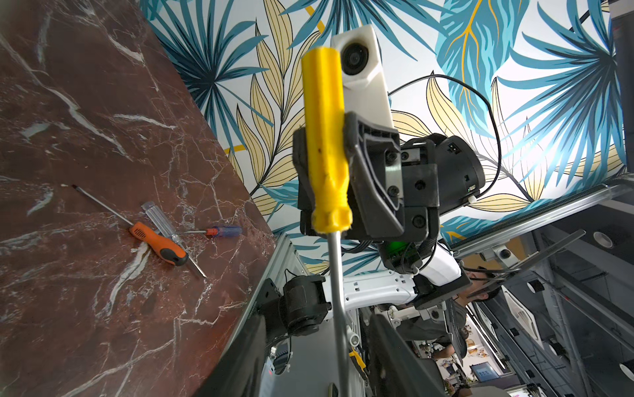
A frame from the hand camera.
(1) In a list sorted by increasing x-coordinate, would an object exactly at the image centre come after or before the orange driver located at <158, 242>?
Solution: after
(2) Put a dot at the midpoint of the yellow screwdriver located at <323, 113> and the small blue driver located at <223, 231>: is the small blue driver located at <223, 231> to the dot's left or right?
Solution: left
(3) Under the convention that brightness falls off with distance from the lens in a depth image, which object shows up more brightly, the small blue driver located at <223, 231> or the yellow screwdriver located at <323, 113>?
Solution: the yellow screwdriver
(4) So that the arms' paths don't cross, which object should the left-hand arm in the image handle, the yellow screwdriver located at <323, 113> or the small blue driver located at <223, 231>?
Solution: the small blue driver
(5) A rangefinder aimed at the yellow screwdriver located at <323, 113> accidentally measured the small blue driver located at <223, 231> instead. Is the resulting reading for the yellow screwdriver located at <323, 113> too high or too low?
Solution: too high
